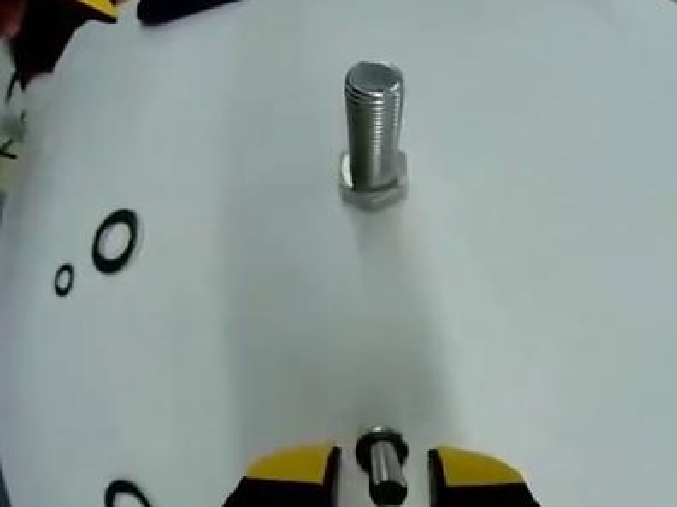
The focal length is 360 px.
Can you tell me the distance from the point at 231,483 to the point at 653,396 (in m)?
0.21

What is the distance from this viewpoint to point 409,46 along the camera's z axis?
200mm

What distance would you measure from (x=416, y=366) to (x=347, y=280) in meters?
0.04

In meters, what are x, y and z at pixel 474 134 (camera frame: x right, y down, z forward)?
(0.069, -0.064, 0.173)

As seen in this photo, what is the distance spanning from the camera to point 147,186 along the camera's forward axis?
17.9cm

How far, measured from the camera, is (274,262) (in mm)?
158

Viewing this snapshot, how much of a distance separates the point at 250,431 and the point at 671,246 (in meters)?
0.24

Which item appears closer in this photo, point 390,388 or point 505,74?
point 390,388

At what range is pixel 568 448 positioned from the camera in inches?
4.63

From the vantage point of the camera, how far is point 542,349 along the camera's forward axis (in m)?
0.13

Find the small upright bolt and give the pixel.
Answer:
[382, 465]

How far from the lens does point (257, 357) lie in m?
0.14

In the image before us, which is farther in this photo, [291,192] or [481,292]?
[291,192]

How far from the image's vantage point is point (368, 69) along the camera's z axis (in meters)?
0.11

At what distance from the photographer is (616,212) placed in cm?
15.3

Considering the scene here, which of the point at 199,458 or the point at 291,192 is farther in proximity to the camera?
the point at 291,192

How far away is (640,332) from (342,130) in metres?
0.18

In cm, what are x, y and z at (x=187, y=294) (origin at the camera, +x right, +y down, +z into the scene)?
(-7.0, 1.7, 15.6)
